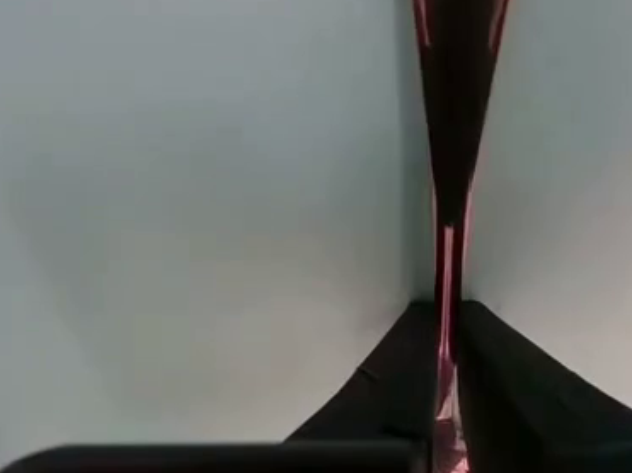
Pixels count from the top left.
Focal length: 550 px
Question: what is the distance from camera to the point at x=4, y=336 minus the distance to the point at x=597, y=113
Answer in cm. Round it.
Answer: 4

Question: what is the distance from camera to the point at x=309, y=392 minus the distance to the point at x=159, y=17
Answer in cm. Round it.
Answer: 4

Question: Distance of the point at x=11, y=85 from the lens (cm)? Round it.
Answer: 9

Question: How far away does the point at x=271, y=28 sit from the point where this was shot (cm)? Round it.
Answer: 8

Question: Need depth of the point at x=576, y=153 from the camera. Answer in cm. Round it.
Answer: 8

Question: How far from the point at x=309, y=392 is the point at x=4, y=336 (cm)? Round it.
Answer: 6

